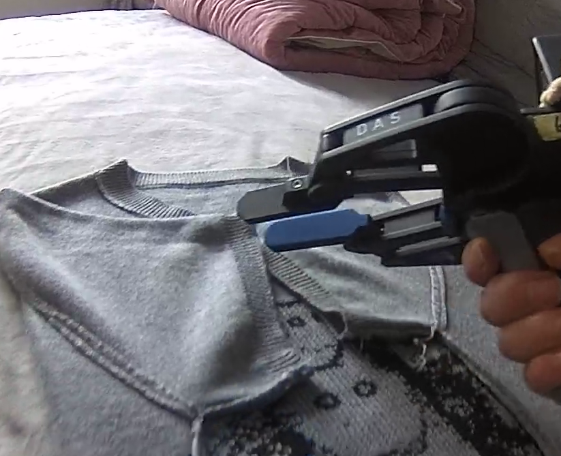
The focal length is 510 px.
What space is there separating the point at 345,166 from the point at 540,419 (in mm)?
180

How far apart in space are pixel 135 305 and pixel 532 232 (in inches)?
7.91

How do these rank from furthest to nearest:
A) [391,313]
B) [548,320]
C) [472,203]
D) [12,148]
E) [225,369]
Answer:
1. [12,148]
2. [391,313]
3. [225,369]
4. [472,203]
5. [548,320]

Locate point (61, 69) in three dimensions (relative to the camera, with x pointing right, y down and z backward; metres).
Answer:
(-0.311, -0.247, -0.677)

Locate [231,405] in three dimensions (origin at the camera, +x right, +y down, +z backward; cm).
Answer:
(-2.2, 7.9, -21.6)

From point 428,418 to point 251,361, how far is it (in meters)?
0.093

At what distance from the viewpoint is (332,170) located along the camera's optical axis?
0.201 meters

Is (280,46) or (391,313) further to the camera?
(280,46)

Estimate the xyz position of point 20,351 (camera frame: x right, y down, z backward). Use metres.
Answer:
(-0.129, 0.056, -0.223)

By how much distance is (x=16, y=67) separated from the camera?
2.187 ft

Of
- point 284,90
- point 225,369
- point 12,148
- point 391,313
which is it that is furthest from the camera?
point 284,90

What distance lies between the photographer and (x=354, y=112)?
2.265 ft

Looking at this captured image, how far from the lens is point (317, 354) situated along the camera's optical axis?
26.3cm

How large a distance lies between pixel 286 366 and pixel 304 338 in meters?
0.031

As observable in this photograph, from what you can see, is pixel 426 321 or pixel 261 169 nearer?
pixel 426 321

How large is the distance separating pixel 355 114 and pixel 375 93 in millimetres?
171

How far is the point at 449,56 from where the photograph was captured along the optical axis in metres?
1.035

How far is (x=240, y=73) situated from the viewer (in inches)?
30.03

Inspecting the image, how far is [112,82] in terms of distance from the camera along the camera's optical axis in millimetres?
642

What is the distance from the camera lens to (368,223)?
0.800 ft

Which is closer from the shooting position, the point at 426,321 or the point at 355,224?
the point at 355,224

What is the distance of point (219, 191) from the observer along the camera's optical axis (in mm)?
405

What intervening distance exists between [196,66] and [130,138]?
0.347 metres
